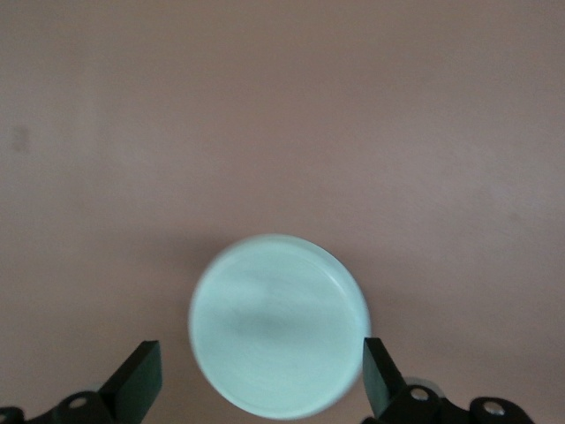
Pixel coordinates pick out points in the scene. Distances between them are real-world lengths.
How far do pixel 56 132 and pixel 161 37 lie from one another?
0.543 ft

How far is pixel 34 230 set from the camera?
0.400 meters

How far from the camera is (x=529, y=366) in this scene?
0.295m

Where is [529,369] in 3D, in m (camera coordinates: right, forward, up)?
(0.212, 0.295, -0.134)

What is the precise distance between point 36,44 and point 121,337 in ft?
1.168

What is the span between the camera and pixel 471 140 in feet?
1.003

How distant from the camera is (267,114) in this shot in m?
0.344

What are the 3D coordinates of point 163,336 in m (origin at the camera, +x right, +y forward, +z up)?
(-0.131, 0.366, -0.129)

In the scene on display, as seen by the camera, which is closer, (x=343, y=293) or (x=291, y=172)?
(x=343, y=293)

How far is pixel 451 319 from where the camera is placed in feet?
1.010

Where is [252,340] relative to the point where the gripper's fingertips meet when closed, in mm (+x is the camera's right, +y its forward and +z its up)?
(-21, 162, -57)

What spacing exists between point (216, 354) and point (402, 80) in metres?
0.316

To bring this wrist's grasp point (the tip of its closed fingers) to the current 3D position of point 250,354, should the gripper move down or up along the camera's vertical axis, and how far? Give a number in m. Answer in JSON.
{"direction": "down", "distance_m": 0.070}

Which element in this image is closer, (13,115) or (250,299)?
(250,299)

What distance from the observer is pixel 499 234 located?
0.301 m

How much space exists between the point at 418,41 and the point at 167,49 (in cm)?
25.7

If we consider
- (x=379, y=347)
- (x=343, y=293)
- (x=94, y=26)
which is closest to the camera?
(x=379, y=347)

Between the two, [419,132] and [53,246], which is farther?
[53,246]

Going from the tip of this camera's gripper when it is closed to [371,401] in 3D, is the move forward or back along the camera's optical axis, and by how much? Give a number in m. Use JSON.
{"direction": "back", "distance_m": 0.030}

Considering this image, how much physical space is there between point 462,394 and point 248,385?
0.642 feet

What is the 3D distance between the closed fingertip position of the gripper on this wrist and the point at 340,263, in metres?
0.173

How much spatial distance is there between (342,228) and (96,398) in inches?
9.97

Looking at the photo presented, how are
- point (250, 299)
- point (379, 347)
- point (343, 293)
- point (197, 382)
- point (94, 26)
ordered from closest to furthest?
point (379, 347), point (343, 293), point (250, 299), point (197, 382), point (94, 26)

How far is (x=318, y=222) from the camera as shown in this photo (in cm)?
33.3

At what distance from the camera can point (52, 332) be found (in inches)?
15.50

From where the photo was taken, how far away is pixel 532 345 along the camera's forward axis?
295 mm

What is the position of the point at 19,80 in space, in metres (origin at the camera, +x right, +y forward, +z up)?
(-0.317, 0.405, 0.161)
